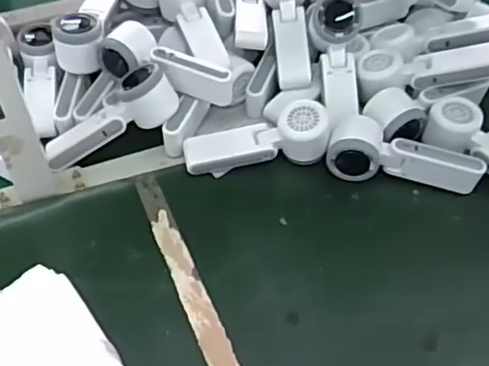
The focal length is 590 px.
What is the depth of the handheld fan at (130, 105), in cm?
67.0
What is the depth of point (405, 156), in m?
0.644
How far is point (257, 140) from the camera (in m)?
0.641
